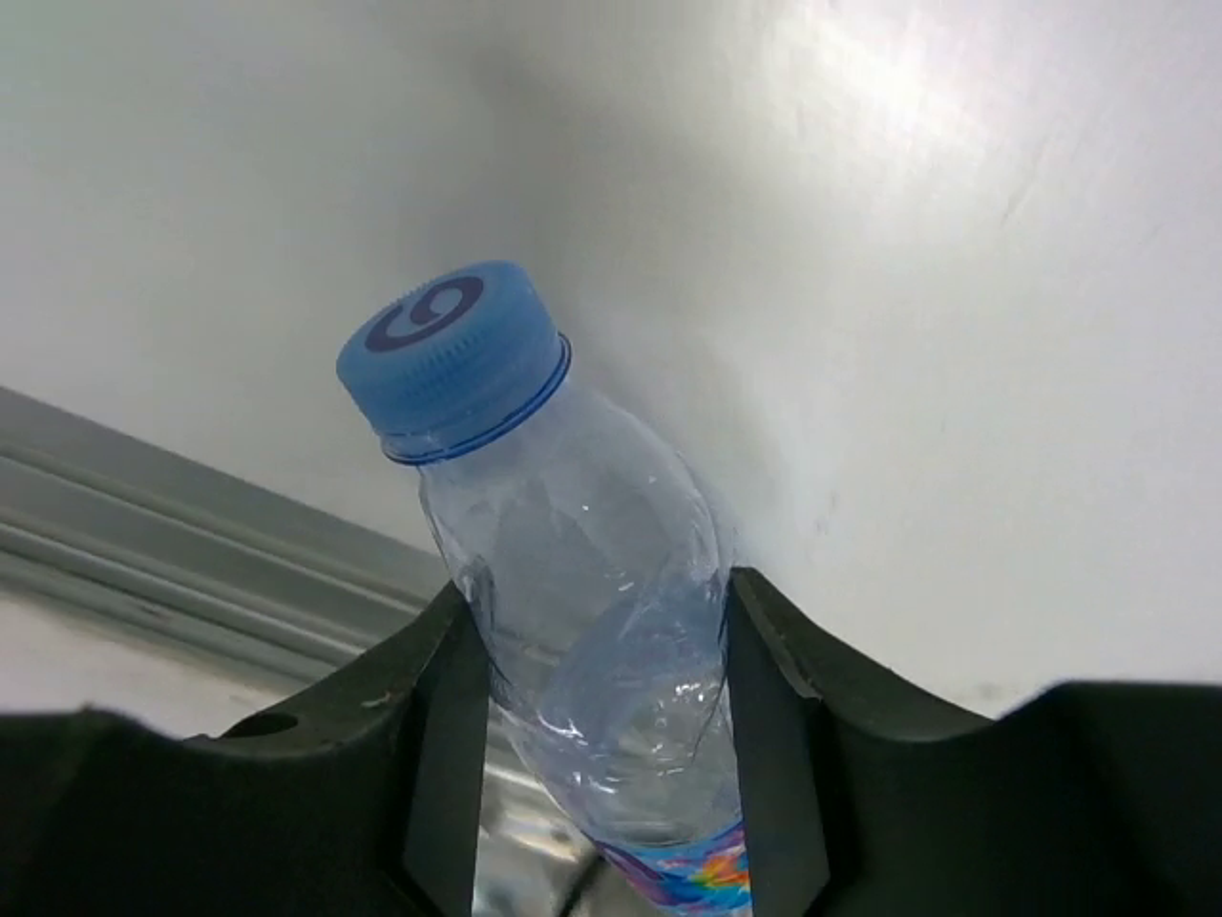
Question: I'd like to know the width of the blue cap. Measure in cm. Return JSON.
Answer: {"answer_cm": 3.3}

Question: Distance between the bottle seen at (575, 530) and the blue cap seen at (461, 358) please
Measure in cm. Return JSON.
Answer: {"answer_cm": 3.5}

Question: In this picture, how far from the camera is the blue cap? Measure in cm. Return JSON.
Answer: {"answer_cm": 11.2}

